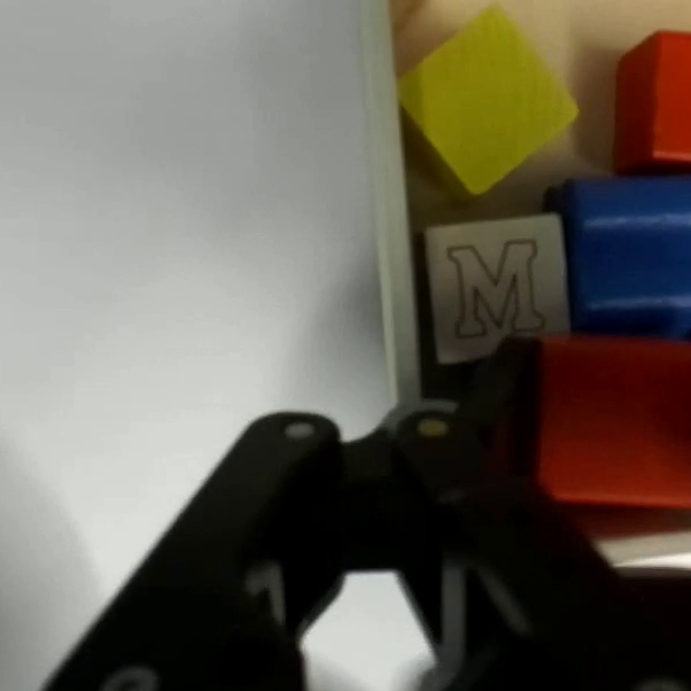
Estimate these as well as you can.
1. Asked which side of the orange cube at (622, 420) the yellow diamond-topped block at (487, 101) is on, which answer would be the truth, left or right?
Left
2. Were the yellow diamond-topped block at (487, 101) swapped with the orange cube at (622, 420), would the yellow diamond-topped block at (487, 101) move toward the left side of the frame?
No
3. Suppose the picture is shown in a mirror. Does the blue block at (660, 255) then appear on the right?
No
